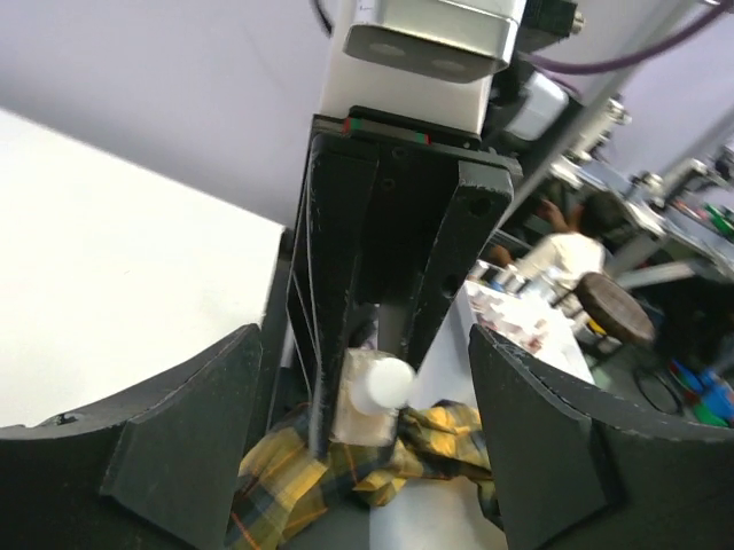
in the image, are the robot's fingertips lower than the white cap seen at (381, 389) No.
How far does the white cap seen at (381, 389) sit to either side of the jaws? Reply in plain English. The off-center distance of the white cap seen at (381, 389) from the gripper centerline is 0.6 centimetres right.
